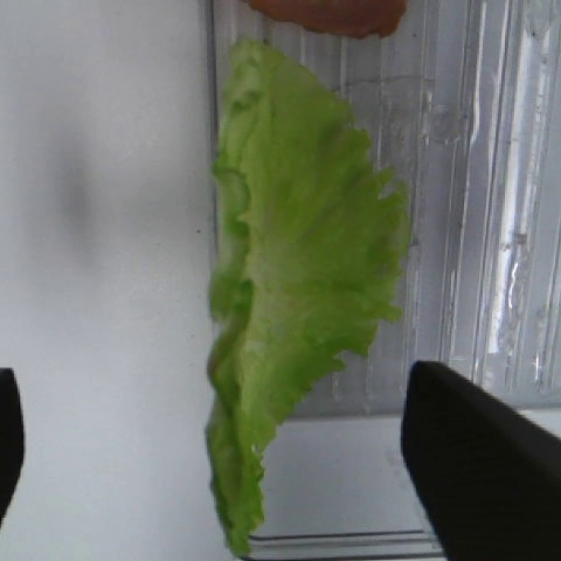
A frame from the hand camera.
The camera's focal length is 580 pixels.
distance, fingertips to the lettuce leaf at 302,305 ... 0.056 m
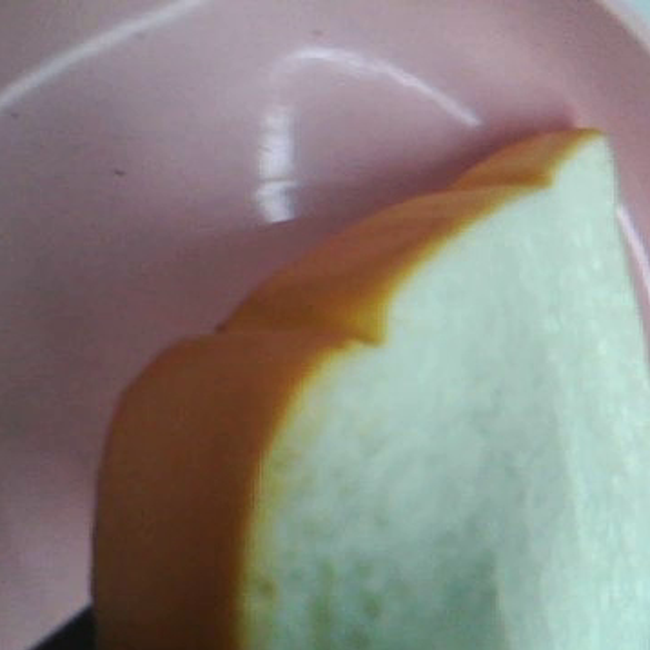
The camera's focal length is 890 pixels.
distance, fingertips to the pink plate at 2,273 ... 0.081 m
